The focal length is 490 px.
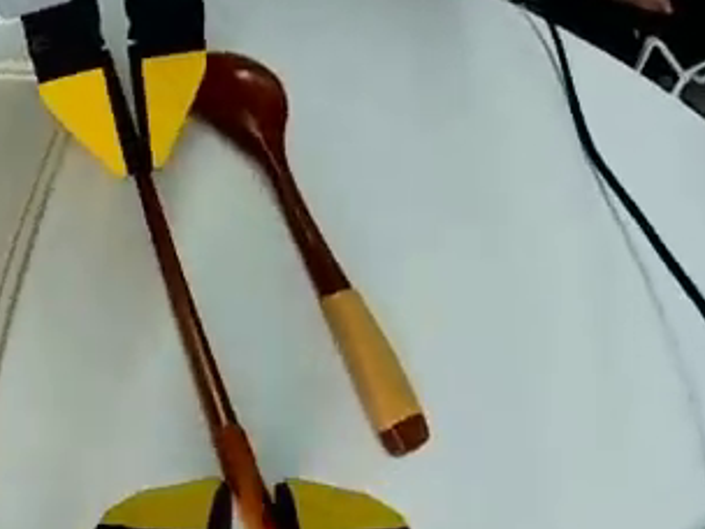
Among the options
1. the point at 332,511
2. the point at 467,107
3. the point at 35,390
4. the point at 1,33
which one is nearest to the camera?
the point at 332,511

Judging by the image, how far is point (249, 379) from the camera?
0.14m

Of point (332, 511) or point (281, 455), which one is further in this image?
point (281, 455)

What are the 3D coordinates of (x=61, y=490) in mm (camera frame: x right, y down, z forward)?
(-72, 60, 100)

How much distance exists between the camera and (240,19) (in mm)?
237

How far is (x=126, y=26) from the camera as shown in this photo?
20.5 centimetres

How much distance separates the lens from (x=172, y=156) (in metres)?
0.17

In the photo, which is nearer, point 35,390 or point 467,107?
point 35,390

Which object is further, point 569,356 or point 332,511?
point 569,356

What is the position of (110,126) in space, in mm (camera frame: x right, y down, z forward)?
(-73, -43, 133)

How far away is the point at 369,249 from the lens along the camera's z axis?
0.18m

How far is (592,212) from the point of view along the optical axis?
251 millimetres

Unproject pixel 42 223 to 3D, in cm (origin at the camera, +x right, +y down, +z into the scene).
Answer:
(-10.0, -1.4, 13.6)

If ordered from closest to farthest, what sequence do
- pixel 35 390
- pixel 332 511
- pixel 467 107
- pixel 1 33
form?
pixel 332 511, pixel 35 390, pixel 1 33, pixel 467 107

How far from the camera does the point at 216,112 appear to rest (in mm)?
181

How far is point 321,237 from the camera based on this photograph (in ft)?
0.55

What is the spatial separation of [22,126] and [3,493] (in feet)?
0.45

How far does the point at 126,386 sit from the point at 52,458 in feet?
0.10

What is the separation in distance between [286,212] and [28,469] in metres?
0.12

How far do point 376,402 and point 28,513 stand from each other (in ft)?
0.34

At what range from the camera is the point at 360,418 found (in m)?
0.14

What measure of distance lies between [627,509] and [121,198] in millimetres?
230

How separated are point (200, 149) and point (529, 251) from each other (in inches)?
5.80
